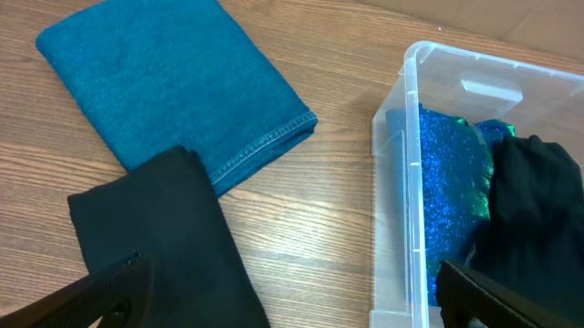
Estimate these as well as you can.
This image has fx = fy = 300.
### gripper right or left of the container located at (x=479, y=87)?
left

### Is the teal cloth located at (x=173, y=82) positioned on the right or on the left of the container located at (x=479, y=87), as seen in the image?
left

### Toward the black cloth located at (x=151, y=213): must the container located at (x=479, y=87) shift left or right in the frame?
left

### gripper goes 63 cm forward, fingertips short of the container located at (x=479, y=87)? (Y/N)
N

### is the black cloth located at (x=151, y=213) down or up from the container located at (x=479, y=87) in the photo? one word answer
down

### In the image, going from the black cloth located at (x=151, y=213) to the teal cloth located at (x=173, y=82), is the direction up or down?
up

